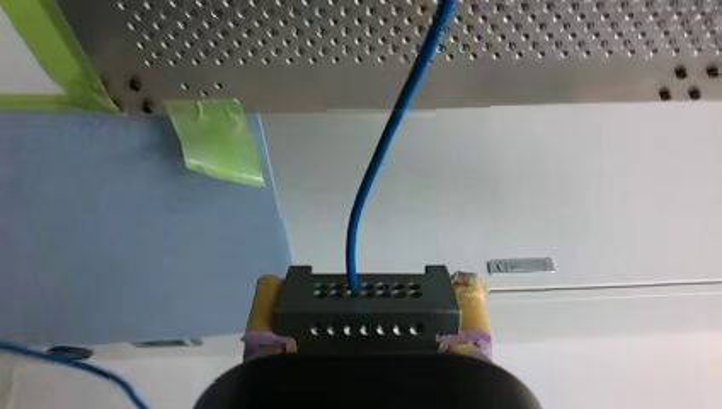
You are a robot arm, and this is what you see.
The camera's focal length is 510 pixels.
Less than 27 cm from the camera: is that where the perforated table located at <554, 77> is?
No
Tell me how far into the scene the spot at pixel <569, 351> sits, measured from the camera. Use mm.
About 1012 mm
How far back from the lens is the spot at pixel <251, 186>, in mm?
About 558 mm
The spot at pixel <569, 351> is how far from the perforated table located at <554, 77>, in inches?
About 28.9 in
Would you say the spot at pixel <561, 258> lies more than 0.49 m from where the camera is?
Yes
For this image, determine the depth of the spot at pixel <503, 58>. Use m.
About 0.413 m
